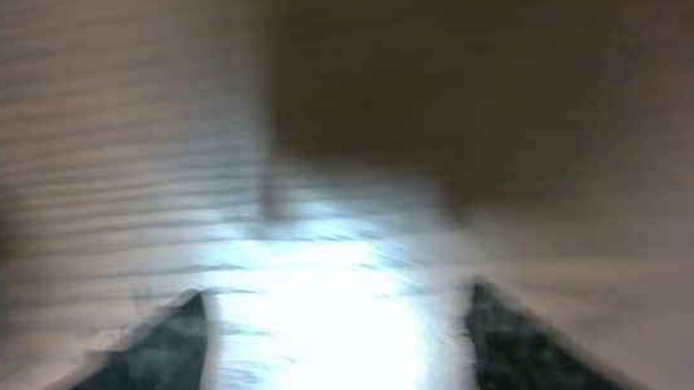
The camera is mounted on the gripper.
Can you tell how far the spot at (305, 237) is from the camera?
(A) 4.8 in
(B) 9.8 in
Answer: (A) 4.8 in
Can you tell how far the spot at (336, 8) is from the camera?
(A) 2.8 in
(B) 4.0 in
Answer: (B) 4.0 in
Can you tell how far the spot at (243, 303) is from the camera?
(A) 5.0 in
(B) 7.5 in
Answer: (A) 5.0 in
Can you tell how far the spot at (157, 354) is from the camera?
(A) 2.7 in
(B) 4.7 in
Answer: (A) 2.7 in
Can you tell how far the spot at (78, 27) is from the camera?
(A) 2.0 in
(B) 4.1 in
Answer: (B) 4.1 in
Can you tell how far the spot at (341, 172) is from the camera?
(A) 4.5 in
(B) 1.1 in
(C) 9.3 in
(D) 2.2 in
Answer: (A) 4.5 in
